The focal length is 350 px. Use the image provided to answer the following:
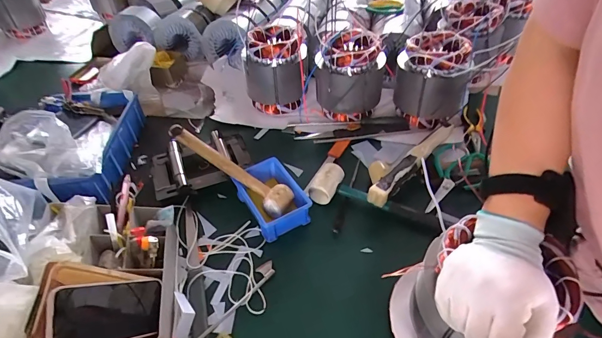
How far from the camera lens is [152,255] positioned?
0.523 m

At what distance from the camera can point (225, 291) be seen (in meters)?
0.549

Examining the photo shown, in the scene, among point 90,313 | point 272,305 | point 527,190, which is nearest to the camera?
point 527,190

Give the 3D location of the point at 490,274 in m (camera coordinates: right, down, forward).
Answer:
(0.170, 0.095, 0.313)

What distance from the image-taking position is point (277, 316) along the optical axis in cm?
53.6

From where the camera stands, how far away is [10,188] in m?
0.449

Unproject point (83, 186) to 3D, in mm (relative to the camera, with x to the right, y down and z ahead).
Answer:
(-400, 33, 640)

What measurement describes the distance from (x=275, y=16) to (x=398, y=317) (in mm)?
814

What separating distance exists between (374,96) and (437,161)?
0.712 ft

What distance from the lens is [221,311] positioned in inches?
20.88

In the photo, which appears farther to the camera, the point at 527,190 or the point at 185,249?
the point at 185,249

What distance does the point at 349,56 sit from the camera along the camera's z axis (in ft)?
2.360

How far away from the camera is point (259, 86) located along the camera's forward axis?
0.829 meters

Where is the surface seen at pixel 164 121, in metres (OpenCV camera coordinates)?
(-0.357, -0.124, 0.912)

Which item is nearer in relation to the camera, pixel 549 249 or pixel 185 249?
pixel 549 249

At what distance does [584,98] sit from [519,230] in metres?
0.137

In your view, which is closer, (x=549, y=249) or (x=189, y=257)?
(x=549, y=249)

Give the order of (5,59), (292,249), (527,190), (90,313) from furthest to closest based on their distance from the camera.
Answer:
1. (5,59)
2. (90,313)
3. (292,249)
4. (527,190)

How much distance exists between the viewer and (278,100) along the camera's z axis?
0.830m

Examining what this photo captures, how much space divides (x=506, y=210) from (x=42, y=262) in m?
0.567

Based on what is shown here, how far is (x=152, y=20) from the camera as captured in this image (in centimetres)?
110.3

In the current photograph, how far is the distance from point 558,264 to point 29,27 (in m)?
1.701

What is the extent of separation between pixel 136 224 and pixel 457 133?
0.681m
